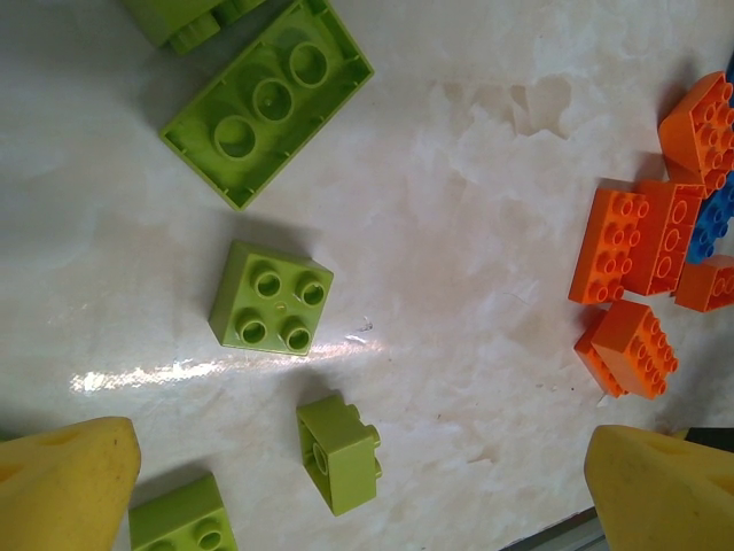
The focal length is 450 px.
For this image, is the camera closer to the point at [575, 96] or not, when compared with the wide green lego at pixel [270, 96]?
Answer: no
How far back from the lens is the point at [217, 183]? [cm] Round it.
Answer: The depth is 14 centimetres.
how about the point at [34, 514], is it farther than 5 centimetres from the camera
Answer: yes
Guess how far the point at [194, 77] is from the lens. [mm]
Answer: Roughly 133 millimetres.
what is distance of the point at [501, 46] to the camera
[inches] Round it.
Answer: Around 7 inches.
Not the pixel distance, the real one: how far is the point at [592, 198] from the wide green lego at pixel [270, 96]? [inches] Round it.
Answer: Somewhere around 7 inches.
